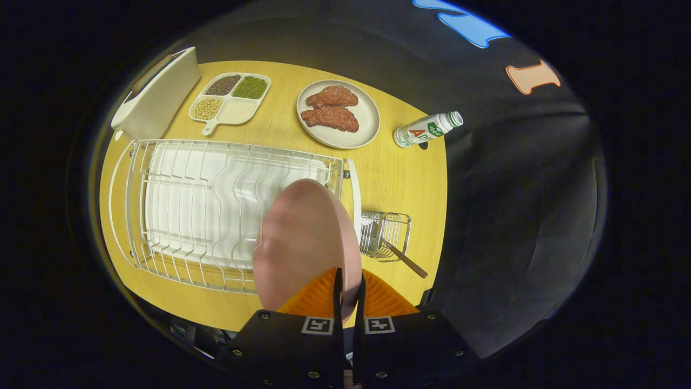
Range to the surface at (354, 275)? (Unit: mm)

106 mm

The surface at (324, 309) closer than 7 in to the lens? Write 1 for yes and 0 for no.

1

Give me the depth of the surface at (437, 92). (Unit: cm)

41.4 cm

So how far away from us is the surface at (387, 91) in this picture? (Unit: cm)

45.4 cm

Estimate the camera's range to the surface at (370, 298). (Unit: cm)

9.1 cm

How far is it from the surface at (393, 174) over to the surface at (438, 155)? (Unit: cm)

24.9 cm

